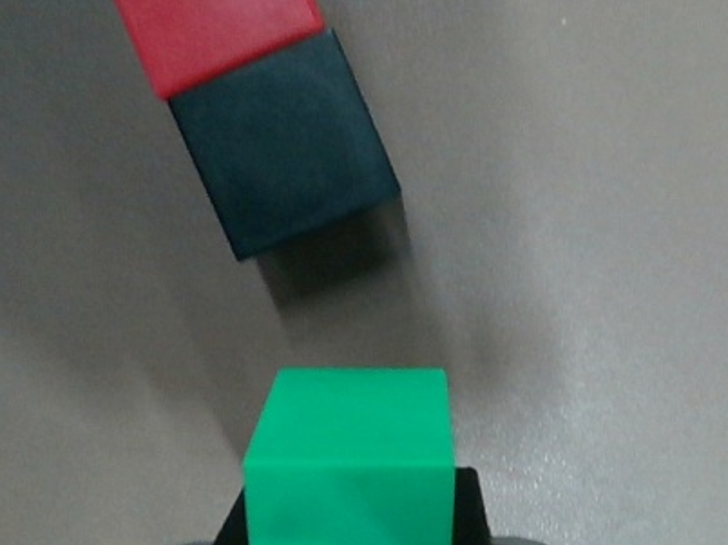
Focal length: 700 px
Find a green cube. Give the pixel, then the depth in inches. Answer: (352, 518), 4.5 inches
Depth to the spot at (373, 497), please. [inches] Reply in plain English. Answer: The spot at (373, 497) appears at a camera distance of 4.4 inches.
